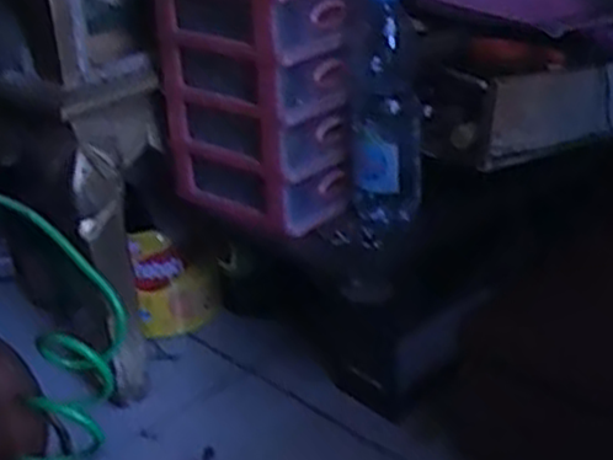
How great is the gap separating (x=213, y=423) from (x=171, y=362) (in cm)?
14.8

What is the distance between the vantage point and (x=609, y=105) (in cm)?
95.4

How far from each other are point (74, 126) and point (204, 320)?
39.3cm

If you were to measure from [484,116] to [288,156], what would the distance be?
18.3cm

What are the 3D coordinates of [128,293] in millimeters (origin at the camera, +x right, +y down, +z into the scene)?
(-200, 71, 1041)

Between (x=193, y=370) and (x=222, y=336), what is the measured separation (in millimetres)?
53

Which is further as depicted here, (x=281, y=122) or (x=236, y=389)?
(x=236, y=389)

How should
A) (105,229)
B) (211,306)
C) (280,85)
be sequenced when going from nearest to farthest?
(280,85), (105,229), (211,306)

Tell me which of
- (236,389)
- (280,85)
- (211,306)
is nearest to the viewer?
(280,85)

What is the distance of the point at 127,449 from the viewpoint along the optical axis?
102.2cm

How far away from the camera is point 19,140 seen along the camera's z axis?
943 mm

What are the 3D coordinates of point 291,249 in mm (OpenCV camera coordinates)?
(-16, 19, 942)

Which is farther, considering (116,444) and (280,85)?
(116,444)

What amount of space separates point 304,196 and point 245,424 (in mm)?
294

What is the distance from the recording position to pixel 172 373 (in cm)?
113.0

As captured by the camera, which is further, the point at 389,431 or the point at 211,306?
the point at 211,306

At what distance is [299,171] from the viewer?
0.869m

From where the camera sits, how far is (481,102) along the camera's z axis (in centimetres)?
82.9

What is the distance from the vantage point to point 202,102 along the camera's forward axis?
925 millimetres

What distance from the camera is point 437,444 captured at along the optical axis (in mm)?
965

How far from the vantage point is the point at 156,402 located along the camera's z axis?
1069mm

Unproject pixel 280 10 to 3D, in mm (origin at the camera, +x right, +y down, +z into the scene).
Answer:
(-23, -189, 786)

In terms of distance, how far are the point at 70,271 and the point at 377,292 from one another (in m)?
0.429
